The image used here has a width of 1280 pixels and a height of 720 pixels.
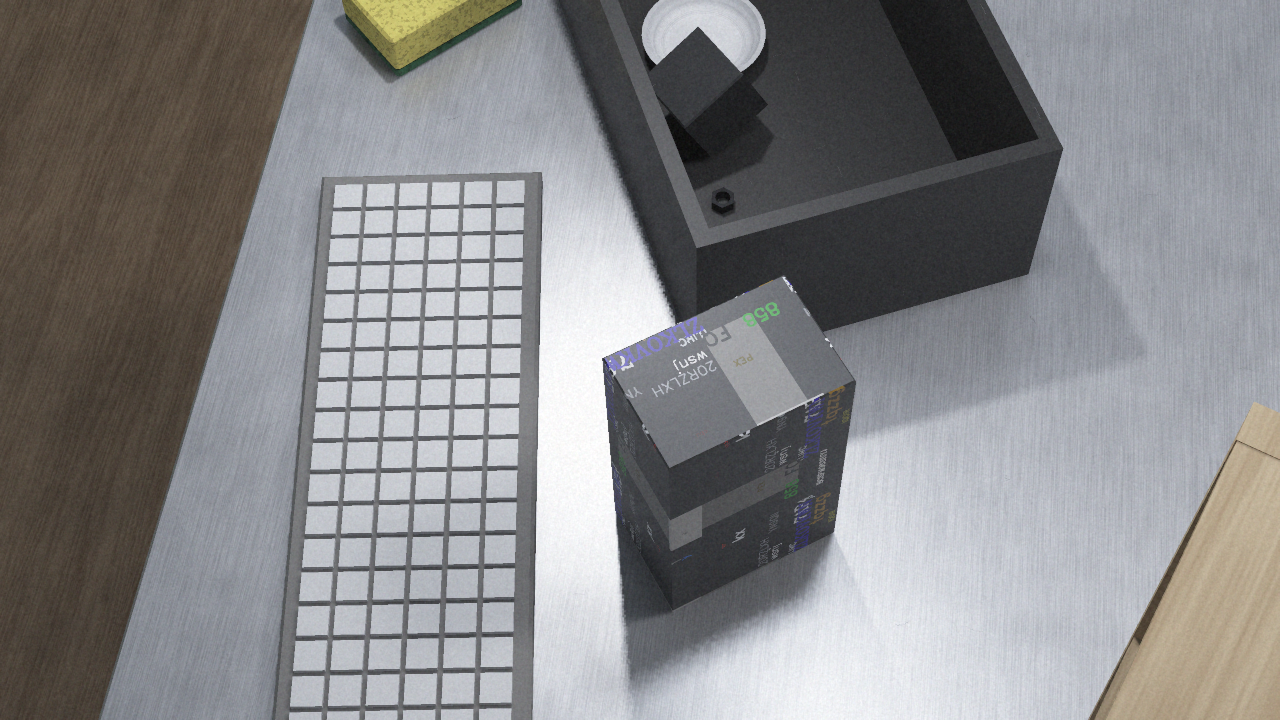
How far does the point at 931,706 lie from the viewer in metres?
0.956

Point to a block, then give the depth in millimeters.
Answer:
[705,91], 1086 millimeters

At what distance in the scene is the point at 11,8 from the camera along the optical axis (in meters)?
2.189

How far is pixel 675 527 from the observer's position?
89.9 centimetres

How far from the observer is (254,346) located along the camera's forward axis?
1074 millimetres

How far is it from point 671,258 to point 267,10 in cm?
126.9

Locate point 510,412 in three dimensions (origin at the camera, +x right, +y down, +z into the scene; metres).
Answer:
(-0.070, 0.029, 1.029)

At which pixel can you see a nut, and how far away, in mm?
(719, 195), 1111 mm

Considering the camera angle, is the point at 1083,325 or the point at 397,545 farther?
the point at 1083,325

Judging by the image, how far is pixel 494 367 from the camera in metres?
1.043

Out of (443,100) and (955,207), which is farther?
(443,100)

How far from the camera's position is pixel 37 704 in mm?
1758

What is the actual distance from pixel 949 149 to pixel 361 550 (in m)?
0.423

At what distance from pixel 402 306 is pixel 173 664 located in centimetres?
23.3

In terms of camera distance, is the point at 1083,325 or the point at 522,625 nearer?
the point at 522,625

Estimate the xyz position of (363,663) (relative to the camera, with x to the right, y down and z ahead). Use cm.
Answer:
(-14.0, 15.4, 96.0)

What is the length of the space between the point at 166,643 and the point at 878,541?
377 mm

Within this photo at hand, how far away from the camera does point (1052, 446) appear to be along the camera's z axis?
102.9 centimetres

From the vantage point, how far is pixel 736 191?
3.662ft
